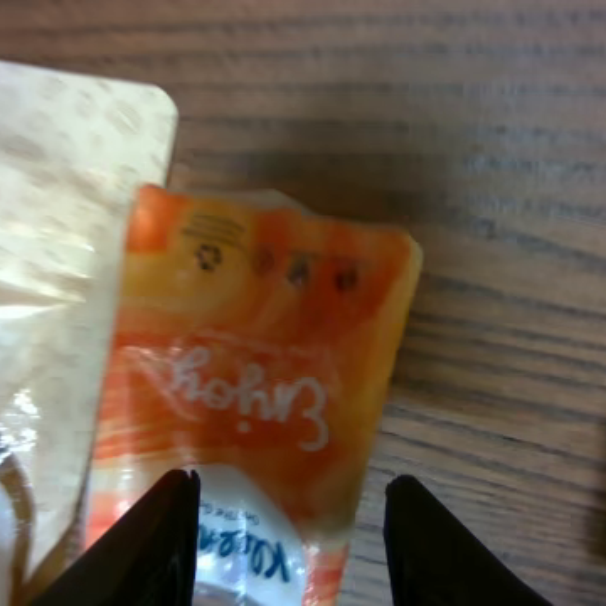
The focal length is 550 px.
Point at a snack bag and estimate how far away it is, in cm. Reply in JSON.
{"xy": [270, 288], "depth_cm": 9.1}
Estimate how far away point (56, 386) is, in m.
0.12
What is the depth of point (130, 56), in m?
0.12
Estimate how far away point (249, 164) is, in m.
0.12
